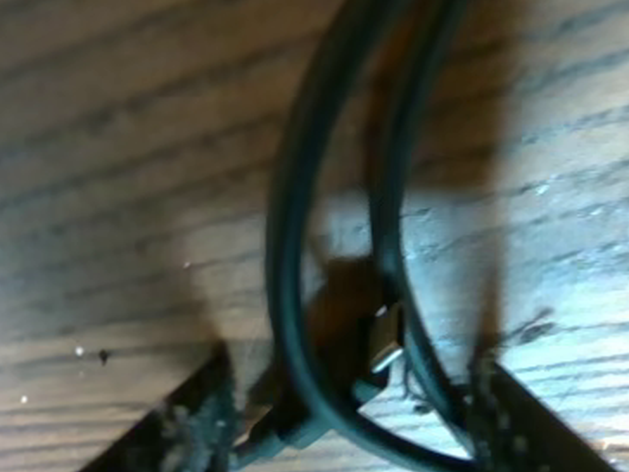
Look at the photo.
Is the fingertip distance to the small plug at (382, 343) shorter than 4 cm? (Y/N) Y
